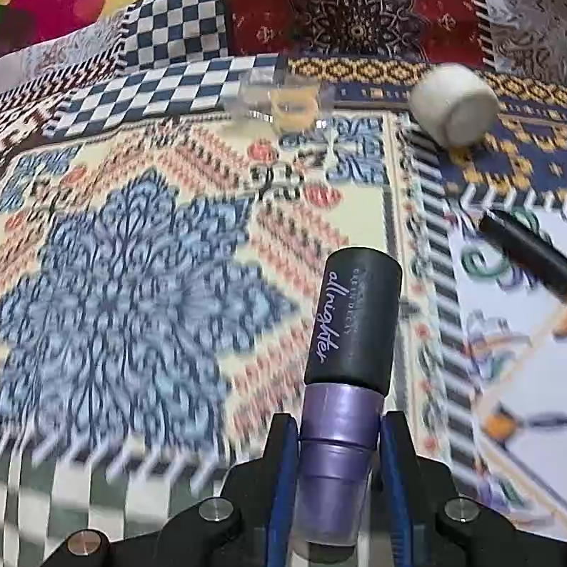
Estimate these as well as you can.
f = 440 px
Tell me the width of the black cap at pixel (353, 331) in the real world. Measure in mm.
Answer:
About 23 millimeters.
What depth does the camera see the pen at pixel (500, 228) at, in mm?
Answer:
About 166 millimeters.
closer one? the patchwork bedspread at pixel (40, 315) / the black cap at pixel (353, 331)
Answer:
The black cap.
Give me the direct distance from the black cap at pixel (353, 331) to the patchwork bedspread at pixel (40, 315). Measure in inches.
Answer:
About 5.2 inches.
